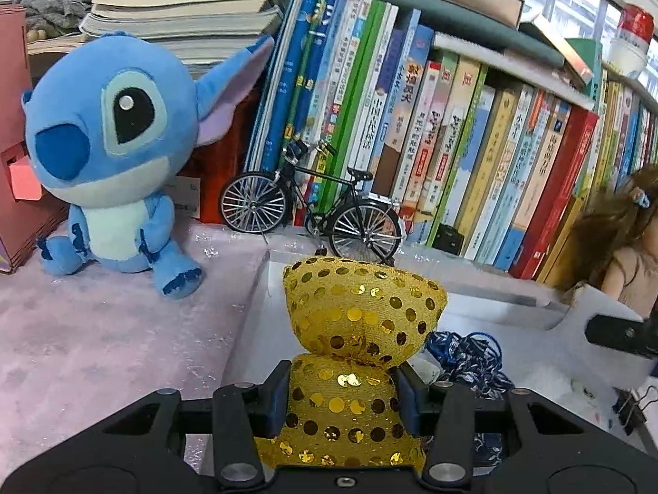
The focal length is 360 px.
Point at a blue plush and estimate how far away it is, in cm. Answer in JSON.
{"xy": [115, 174], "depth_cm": 18.1}
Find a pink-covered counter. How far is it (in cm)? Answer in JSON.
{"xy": [86, 345], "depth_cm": 18.4}
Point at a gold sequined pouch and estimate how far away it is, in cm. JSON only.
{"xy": [362, 326], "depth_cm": 14.0}
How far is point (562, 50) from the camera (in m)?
0.272
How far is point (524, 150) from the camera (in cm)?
35.5
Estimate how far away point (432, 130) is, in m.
0.347
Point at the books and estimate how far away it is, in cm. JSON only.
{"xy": [443, 141], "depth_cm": 35.4}
